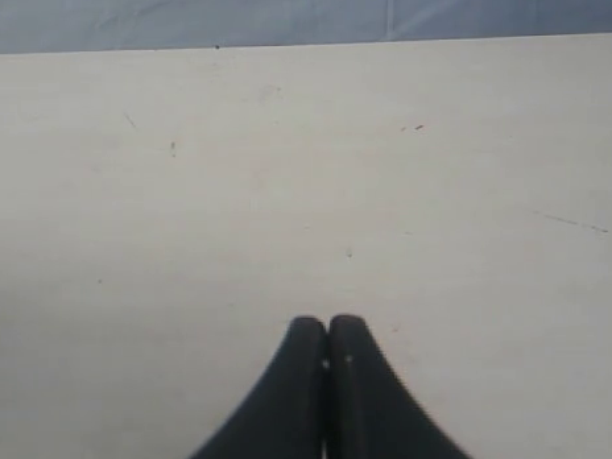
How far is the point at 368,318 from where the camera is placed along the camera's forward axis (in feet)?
1.19

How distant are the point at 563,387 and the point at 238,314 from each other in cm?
17.4

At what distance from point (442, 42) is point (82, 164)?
374 mm

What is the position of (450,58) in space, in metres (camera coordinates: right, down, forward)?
(0.141, -0.167, 0.624)

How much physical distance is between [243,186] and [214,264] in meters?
0.08

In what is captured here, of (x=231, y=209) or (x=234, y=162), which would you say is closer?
(x=231, y=209)

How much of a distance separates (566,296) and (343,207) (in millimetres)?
152

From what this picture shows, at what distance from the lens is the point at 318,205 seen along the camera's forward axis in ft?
1.46

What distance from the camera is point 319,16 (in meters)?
0.79

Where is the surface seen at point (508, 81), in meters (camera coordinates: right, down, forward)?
(0.185, -0.136, 0.584)

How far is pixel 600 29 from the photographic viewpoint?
2.568 feet

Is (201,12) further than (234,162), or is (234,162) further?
(201,12)

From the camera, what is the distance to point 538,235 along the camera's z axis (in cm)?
41.4

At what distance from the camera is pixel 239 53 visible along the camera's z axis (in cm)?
63.8

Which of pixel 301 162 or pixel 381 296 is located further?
pixel 301 162

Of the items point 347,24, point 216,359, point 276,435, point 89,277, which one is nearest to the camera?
point 276,435

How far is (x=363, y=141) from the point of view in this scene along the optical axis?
1.661 ft

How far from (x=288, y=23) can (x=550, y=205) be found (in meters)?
0.47

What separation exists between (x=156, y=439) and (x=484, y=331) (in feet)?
0.58

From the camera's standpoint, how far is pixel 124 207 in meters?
0.45

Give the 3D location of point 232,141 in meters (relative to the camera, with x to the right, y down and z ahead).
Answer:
(-0.057, -0.069, 0.510)

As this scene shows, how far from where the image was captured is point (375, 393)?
0.292 feet

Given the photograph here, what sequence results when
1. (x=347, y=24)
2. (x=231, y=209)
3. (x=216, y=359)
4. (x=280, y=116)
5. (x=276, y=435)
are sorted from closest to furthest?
(x=276, y=435)
(x=216, y=359)
(x=231, y=209)
(x=280, y=116)
(x=347, y=24)
